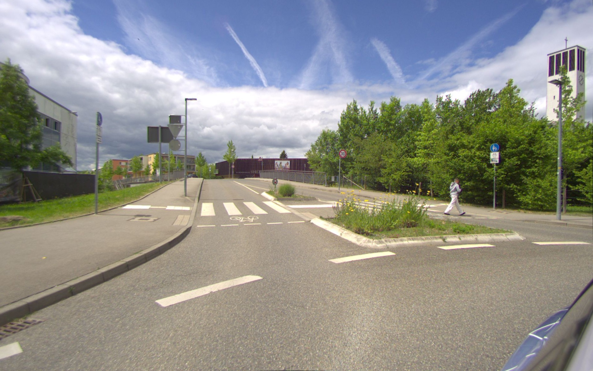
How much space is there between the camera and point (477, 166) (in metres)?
15.8

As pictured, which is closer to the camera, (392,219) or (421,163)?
(392,219)

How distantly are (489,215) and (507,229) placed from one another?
5382mm

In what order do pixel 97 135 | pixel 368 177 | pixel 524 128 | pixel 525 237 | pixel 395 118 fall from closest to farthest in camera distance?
pixel 525 237, pixel 97 135, pixel 524 128, pixel 368 177, pixel 395 118

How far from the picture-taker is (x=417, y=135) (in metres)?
21.9

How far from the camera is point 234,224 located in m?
9.22

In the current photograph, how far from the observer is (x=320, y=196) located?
18.8 meters

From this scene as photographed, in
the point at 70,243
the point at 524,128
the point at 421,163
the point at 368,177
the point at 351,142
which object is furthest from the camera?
the point at 351,142

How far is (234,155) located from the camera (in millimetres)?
68646

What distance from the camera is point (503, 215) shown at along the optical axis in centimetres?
1313

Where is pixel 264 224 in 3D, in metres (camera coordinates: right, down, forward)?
(-0.85, 1.24, 9.23)

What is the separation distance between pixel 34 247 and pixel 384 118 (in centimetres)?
2878

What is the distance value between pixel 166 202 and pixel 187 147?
12.6 feet

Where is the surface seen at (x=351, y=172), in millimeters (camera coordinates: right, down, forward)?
(5964, -970, 31158)

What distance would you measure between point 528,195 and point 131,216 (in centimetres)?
1738

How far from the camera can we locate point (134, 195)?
14.8 metres

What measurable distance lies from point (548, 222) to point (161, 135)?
79.0 ft

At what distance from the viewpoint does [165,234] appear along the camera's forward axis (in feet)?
22.9

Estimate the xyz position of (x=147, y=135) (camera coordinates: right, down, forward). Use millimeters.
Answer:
(-11411, -3526, 24059)

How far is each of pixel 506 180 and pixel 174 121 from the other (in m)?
17.1

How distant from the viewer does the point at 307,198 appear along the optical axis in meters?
16.7

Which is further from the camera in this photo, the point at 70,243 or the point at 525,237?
the point at 525,237

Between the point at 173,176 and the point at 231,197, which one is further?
the point at 173,176
